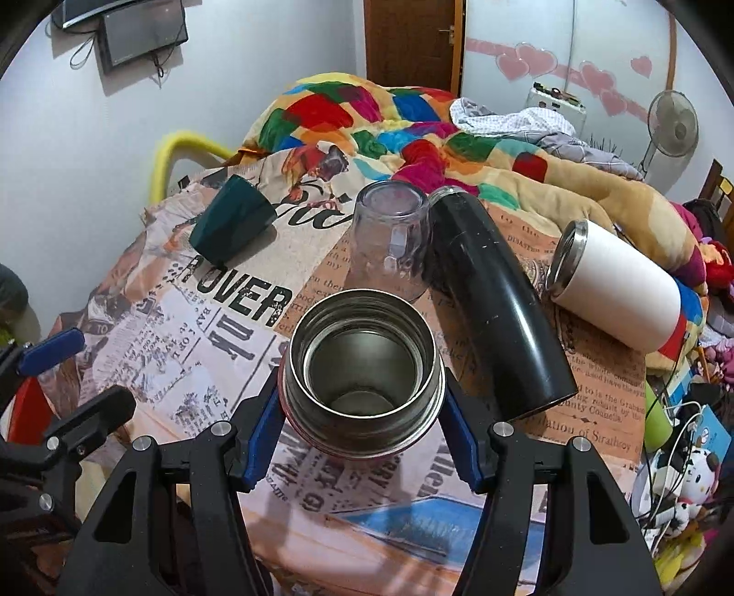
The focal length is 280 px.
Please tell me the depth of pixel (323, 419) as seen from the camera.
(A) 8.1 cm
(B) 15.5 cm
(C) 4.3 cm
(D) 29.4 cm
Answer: A
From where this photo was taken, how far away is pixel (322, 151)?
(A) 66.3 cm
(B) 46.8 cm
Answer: B
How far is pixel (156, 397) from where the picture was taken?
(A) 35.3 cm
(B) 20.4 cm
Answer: B
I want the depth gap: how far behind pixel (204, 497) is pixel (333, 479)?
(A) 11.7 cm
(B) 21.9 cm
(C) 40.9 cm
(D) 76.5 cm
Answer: A
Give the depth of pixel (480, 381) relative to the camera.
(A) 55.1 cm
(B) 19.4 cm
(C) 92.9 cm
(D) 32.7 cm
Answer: B
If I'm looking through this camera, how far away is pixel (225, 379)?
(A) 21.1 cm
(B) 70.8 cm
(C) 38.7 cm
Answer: A
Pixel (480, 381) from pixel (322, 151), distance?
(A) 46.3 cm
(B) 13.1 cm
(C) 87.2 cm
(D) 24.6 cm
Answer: A
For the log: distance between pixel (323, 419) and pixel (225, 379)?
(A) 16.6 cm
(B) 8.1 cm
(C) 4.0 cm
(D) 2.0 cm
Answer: A
